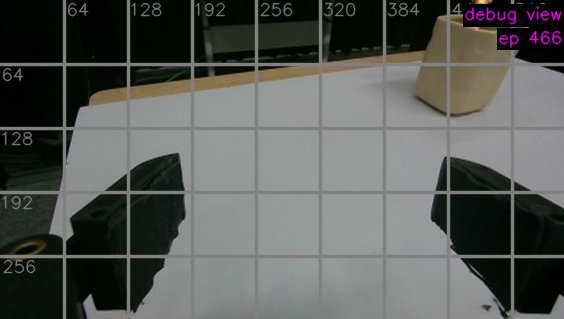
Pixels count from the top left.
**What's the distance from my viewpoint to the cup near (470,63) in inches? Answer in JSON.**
{"result_in": 13.4}

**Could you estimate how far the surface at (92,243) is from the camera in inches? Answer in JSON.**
{"result_in": 2.4}

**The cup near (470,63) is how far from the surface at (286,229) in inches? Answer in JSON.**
{"result_in": 11.9}

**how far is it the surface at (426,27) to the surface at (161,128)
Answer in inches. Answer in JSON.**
{"result_in": 65.6}

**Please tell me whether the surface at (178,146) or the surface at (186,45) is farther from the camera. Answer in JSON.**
{"result": "surface at (186,45)"}

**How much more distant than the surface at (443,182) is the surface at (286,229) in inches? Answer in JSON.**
{"result_in": 5.4}

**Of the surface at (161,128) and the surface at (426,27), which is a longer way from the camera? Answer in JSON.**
{"result": "surface at (426,27)"}

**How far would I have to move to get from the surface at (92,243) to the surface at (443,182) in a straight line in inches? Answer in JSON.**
{"result_in": 3.8}

